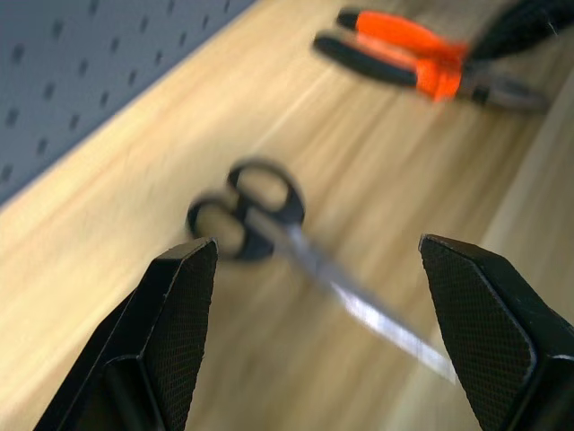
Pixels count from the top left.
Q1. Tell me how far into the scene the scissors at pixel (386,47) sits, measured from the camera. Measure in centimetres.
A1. 26 centimetres

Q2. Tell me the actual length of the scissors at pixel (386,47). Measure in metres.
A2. 0.15 metres

